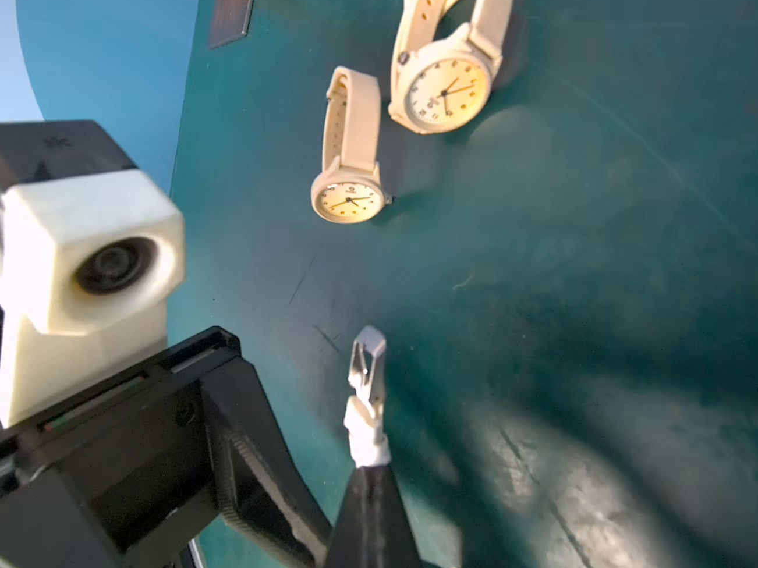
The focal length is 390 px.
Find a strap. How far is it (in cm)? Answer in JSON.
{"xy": [353, 89], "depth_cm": 16.0}
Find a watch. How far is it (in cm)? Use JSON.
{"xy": [442, 72], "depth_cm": 13.8}
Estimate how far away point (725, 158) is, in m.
0.092
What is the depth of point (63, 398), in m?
0.125
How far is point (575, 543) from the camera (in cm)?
10.6
